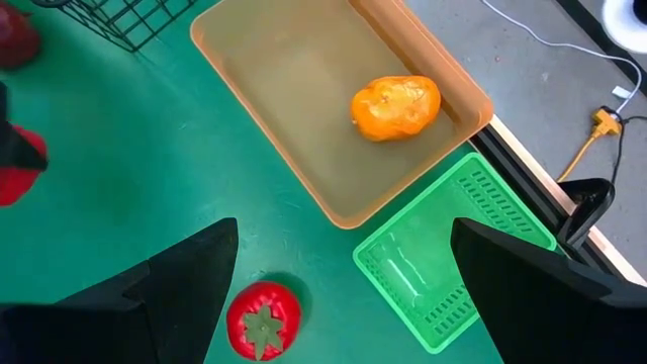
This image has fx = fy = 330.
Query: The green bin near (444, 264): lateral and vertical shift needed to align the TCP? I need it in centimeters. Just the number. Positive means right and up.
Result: (11.7, -14.8)
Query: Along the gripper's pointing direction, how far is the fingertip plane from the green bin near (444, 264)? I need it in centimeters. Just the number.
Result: 19.4
